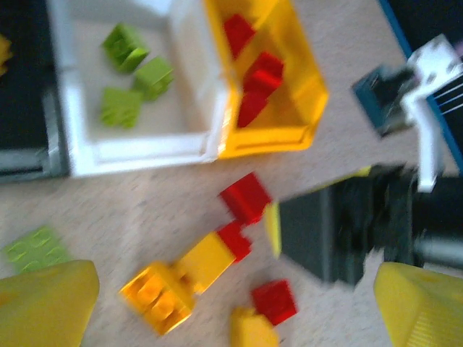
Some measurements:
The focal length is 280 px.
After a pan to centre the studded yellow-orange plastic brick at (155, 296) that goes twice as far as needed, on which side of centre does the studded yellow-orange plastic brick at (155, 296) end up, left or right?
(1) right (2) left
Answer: 1
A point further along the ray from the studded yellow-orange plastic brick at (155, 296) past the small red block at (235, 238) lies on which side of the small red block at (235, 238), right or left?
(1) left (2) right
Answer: 2
